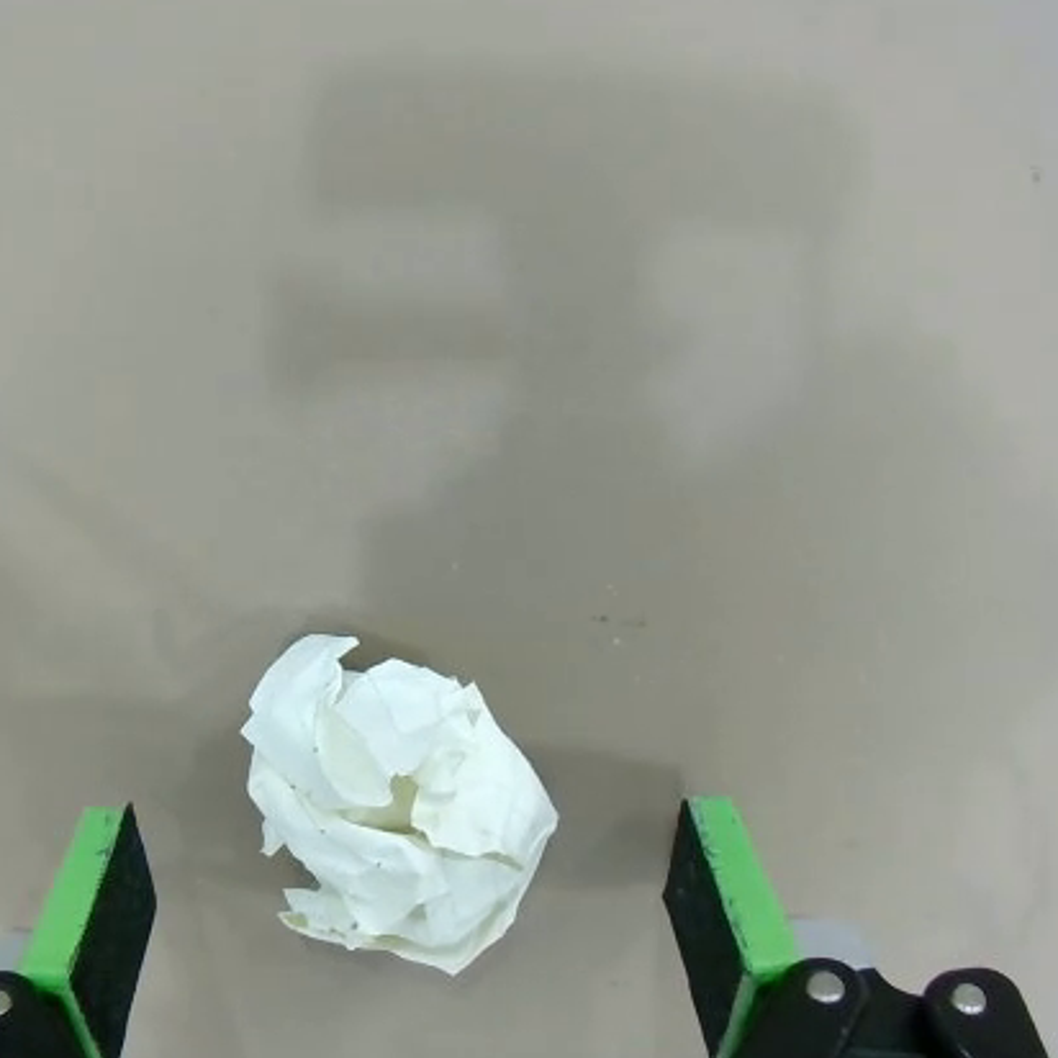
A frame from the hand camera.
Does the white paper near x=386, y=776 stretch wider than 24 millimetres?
Yes.
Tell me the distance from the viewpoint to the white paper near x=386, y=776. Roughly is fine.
Roughly 12 centimetres.
